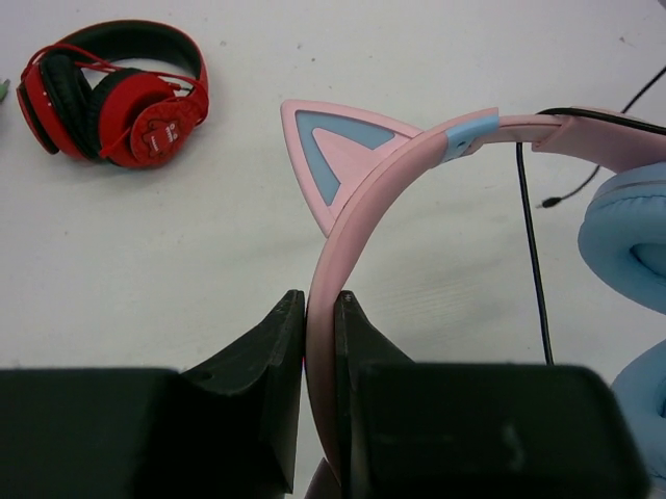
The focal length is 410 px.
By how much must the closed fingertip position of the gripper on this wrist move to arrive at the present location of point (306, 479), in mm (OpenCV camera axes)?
(-16, 152, 153)

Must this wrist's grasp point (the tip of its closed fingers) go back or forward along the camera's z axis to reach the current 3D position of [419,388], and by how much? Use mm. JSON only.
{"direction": "back", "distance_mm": 117}

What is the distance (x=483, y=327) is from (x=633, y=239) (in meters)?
0.216

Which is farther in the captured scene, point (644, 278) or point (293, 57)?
point (293, 57)

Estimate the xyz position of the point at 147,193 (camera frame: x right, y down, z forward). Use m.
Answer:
(-0.180, -0.058, 0.386)

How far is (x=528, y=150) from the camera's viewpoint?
0.452m

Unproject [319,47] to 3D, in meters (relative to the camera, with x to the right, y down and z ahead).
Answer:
(-0.019, -0.250, 0.486)

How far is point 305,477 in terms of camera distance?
0.995 feet

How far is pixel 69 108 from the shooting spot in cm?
32.8

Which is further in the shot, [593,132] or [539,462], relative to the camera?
[593,132]

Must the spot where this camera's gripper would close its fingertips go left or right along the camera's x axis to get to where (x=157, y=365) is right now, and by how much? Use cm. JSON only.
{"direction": "left", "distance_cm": 13.8}

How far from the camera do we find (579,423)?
31mm

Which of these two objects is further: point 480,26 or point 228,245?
point 480,26

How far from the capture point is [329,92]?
0.459 metres

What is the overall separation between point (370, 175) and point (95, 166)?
0.358 meters

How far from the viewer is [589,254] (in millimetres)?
181

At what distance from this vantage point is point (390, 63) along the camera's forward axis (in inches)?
19.12

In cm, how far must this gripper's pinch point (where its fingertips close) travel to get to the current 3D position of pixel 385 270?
23.3

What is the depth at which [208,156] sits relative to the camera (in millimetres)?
409

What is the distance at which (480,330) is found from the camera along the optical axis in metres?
0.362

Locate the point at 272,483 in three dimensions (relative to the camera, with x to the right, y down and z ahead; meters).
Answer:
(-0.013, 0.045, 0.080)

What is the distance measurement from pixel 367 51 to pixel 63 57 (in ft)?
1.047

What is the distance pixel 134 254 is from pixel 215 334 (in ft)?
0.348

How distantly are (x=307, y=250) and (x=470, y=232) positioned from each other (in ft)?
0.534

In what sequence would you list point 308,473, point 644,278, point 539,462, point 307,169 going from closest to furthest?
point 539,462
point 307,169
point 644,278
point 308,473

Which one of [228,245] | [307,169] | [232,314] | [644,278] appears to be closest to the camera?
[307,169]

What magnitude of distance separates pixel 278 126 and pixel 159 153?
12.8 cm
